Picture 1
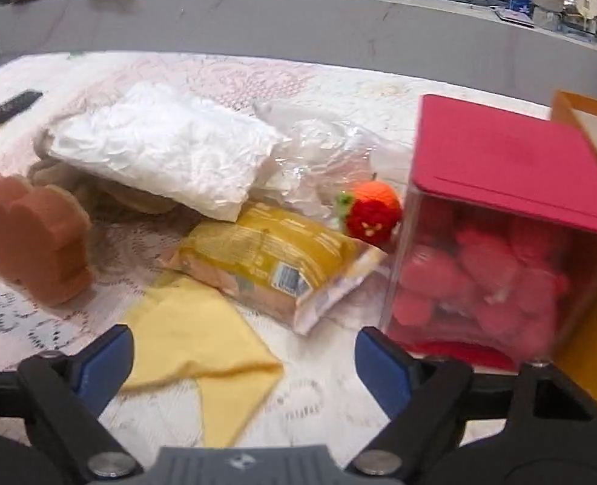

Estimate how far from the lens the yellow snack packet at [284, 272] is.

approx. 256 mm

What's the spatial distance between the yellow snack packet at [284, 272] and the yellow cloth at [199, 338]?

approx. 61 mm

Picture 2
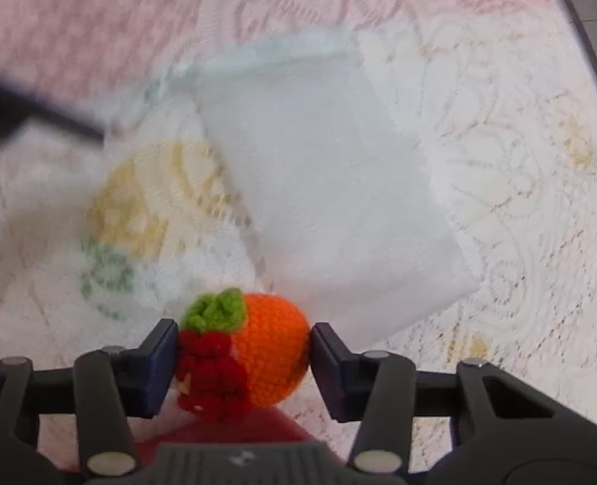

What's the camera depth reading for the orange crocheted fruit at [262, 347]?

approx. 137 mm

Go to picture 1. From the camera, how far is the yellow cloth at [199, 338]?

approx. 248 mm

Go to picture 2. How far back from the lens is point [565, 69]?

approx. 279 mm

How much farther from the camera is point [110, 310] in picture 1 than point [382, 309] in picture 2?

60 mm

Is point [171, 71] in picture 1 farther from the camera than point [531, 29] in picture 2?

yep

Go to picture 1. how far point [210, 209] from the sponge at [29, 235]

approx. 109 mm

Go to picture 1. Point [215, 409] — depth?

approx. 219 mm

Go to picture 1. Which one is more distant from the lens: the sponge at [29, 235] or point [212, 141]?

point [212, 141]

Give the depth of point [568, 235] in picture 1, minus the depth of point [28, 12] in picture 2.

47 mm

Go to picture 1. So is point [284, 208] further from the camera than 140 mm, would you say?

yep

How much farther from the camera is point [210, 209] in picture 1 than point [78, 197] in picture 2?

103 mm

